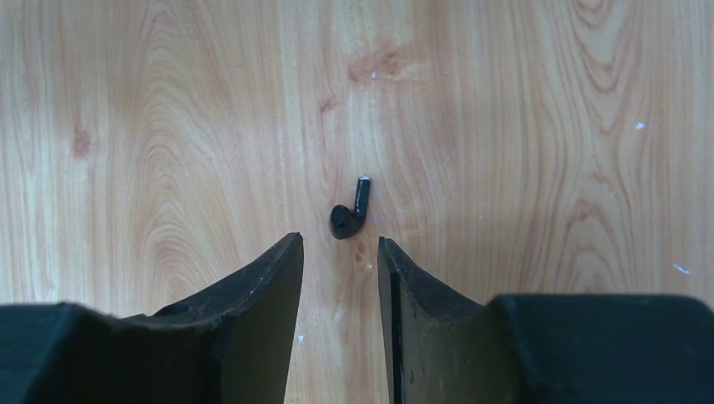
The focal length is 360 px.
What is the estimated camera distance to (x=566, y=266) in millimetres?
162

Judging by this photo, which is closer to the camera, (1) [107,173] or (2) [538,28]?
(2) [538,28]

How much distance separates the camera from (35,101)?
0.674 ft

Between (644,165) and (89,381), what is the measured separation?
198 millimetres

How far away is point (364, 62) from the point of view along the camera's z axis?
17.5 centimetres

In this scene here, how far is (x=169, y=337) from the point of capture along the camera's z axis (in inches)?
1.78

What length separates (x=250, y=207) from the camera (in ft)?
0.61

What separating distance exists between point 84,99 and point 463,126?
20.6 centimetres

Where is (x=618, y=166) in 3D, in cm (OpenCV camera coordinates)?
(11.7, -1.5, 15.7)

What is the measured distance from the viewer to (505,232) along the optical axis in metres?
0.17

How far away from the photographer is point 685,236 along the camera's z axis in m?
0.15

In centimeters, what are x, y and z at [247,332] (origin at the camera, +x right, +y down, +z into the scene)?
(-2.2, 2.8, 7.6)

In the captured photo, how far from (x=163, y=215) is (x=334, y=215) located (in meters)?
0.10

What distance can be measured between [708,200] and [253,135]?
0.679 ft

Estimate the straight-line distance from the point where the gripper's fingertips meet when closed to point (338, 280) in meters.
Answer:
0.04

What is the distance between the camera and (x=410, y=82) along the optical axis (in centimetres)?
17.1

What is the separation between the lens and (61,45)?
0.663ft

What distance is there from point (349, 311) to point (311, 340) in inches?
0.96

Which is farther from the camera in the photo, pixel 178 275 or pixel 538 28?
pixel 178 275

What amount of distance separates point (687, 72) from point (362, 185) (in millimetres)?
147

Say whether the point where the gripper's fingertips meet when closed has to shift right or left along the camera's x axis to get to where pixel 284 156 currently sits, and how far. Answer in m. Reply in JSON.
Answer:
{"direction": "left", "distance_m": 0.029}

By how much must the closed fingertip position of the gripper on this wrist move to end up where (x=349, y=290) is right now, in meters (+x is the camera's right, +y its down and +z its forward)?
(0.004, 0.027, 0.029)

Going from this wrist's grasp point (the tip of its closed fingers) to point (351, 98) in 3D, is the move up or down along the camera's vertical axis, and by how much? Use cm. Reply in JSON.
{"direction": "up", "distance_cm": 6.7}

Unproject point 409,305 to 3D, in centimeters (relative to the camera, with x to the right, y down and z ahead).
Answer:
(1.2, 2.3, 7.7)

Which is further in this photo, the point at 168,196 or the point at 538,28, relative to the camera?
the point at 168,196
